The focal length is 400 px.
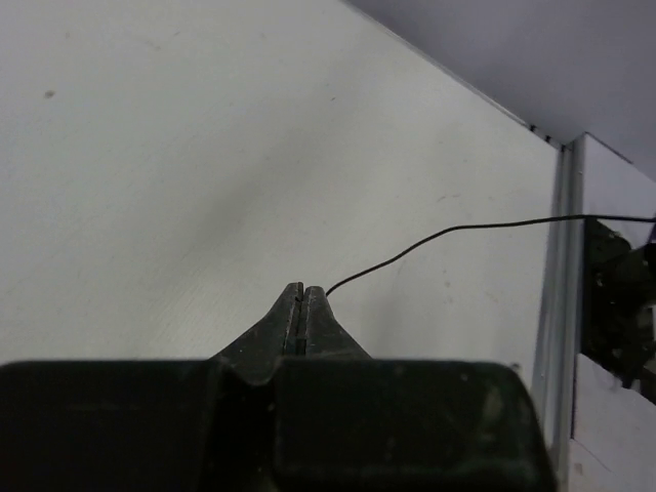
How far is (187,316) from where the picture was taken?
27.9 cm

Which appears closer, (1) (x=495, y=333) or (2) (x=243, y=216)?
(2) (x=243, y=216)

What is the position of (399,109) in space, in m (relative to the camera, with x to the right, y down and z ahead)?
(0.095, -0.170, 0.484)

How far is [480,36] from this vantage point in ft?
1.894

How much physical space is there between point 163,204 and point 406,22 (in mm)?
492

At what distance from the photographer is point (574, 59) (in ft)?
1.823

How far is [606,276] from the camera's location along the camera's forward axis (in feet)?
1.463

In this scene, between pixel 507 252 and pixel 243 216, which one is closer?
pixel 243 216

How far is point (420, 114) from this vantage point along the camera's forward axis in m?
0.496

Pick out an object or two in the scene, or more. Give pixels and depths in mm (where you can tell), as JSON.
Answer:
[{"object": "black cable", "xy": [461, 228]}, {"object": "metal rail", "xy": [562, 308], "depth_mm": 428}]

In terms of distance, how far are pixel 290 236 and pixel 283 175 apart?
6.4 centimetres

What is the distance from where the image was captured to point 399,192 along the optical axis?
1.367 ft

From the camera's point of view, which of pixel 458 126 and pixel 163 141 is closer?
pixel 163 141

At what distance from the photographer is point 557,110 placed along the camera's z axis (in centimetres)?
61.2

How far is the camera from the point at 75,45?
351 mm

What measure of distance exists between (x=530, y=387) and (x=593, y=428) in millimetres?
70

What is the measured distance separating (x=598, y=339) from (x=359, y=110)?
13.89 inches

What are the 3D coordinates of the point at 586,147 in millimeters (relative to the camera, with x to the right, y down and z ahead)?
(408, -157, 610)
